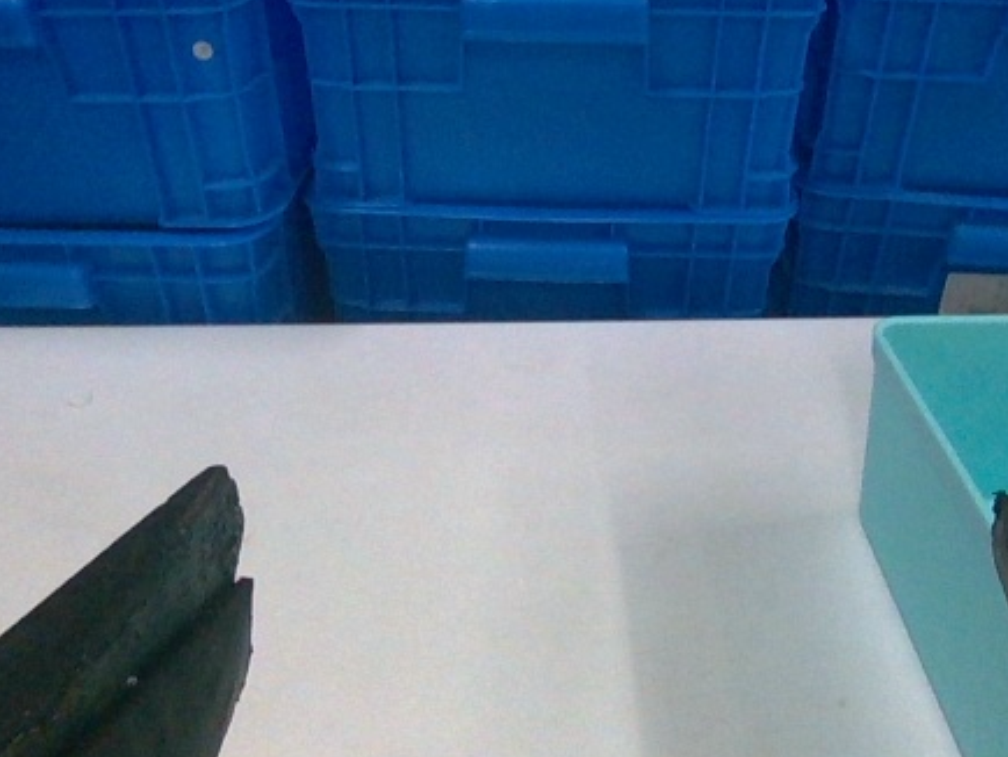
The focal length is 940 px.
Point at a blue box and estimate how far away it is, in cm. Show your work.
Position in the image: (593, 75)
Opposite edges: (305, 33), (809, 33)
Apparent size = 809 - 305 = 504 px
True size: about 29.0 cm
Distance from the camera = focal length * true size / apparent size = 940 * 29.0 / 504 = 54.1 cm
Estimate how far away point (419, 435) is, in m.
0.49
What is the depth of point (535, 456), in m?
0.48
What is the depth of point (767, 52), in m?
0.54
